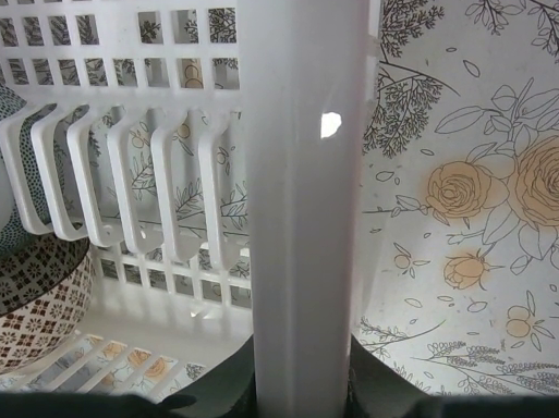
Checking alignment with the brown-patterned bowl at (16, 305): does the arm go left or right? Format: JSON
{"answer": "left"}
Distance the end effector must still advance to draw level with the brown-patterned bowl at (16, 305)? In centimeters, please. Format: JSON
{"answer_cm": 3.6}
